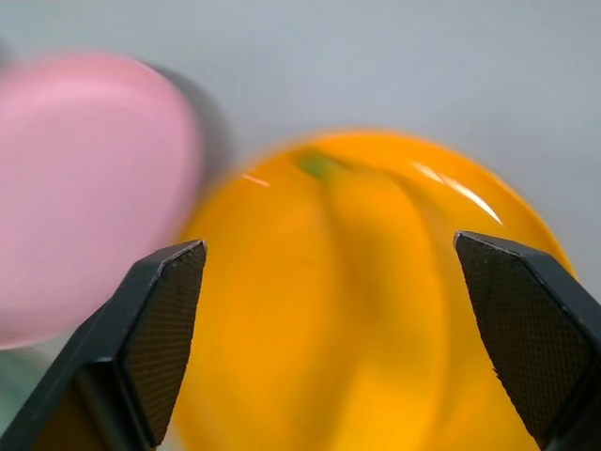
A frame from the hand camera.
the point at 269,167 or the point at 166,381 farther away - The point at 269,167.
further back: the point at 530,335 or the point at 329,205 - The point at 329,205.
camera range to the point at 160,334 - 3 inches.
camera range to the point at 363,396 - 6 inches.
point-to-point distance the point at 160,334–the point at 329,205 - 5 inches.
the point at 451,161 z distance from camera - 7 inches.
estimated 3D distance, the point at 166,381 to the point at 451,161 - 7 inches.
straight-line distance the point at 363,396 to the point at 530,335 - 4 inches.
